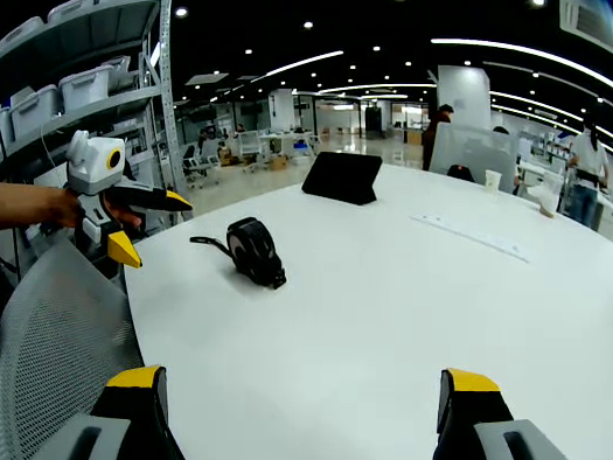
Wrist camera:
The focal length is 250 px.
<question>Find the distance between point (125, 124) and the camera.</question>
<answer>approx. 1.344m</answer>
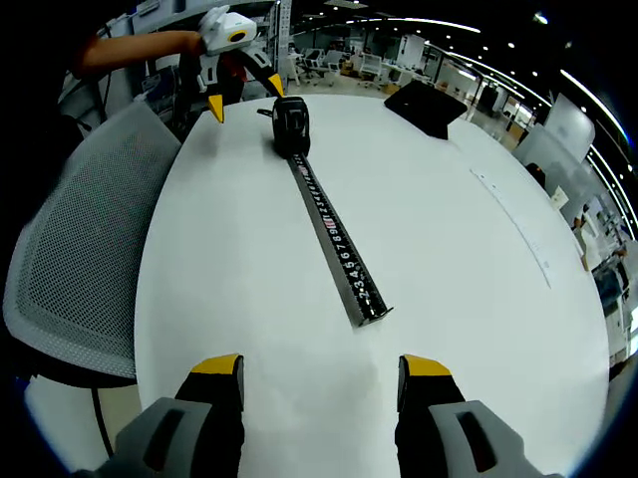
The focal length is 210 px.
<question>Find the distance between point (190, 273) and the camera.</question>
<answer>approx. 0.177m</answer>
